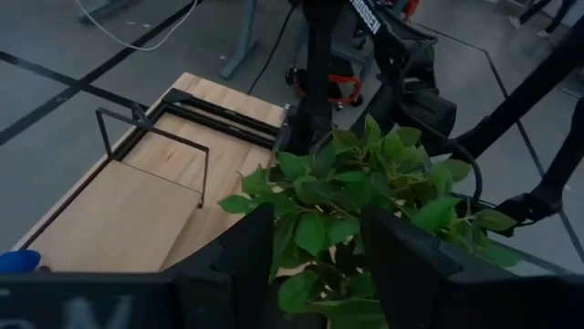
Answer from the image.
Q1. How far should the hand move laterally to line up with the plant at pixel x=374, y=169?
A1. right: 2.3 in

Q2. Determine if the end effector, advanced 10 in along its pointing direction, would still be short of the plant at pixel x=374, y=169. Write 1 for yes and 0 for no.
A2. 0

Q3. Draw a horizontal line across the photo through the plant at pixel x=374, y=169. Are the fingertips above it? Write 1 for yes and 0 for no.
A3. 0

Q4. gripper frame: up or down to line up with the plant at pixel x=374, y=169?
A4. down

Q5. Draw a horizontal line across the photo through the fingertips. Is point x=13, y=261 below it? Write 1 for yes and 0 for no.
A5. 1

